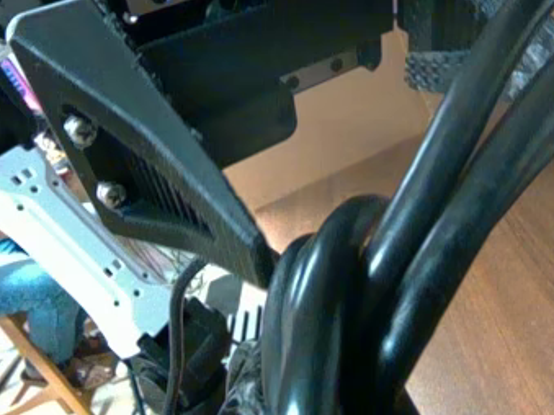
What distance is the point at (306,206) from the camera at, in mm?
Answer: About 965 millimetres.
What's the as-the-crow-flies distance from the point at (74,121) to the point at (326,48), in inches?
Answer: About 3.5 inches.
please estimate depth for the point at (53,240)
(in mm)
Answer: About 461 millimetres.
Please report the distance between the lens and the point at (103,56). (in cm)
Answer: About 11.7 centimetres.
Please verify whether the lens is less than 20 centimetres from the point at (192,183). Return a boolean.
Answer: True
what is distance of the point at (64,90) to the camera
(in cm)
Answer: About 11.9 centimetres.
